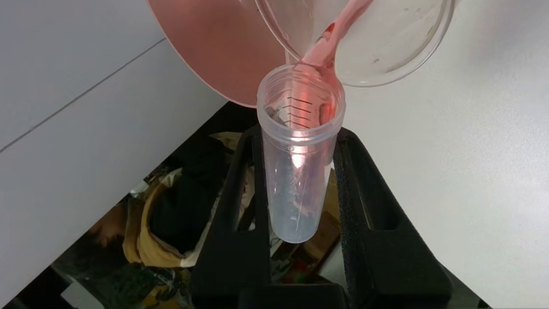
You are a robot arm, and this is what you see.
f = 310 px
The point at [494, 124] sits 21.9 centimetres from the camera.
Between the point at [456, 170] and the point at [531, 180], the nearer to the camera turns out to be the point at [531, 180].
A straight line from the point at [494, 124] to the point at [451, 201] would be 11.3 centimetres long.
The camera is separated from the point at [493, 99] by 20.8 centimetres.
From the lens, the point at [67, 93] is about 34.9 centimetres away.
